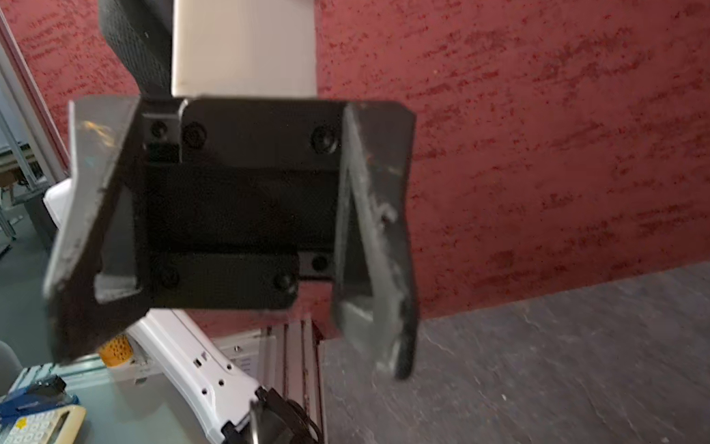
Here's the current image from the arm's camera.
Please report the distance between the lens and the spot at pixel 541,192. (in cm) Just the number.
73.2

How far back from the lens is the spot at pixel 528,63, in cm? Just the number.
65.1

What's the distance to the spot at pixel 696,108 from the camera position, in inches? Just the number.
28.0

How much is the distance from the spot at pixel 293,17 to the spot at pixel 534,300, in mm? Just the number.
665

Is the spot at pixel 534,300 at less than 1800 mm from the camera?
Yes

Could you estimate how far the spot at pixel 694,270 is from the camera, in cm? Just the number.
74.0

